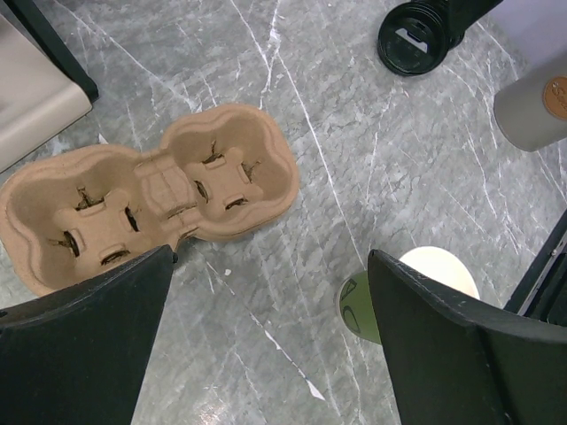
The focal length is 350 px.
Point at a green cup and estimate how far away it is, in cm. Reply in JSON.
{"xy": [355, 309], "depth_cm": 30.2}
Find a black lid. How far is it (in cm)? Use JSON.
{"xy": [414, 40], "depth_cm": 45.4}
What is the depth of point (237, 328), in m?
0.318
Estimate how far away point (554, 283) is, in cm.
45.5
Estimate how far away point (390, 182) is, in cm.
41.2
